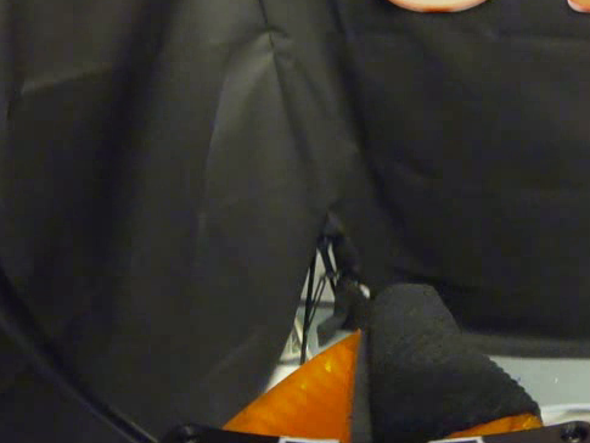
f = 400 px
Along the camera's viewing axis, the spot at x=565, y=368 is 98.4 centimetres out.
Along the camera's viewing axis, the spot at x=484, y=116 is 69.4 centimetres out.
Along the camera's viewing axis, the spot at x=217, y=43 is 74.2 centimetres out.
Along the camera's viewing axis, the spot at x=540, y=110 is 62.3 centimetres out.
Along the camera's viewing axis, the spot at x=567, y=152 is 64.3 centimetres out.
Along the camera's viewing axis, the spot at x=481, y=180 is 78.7 centimetres out.
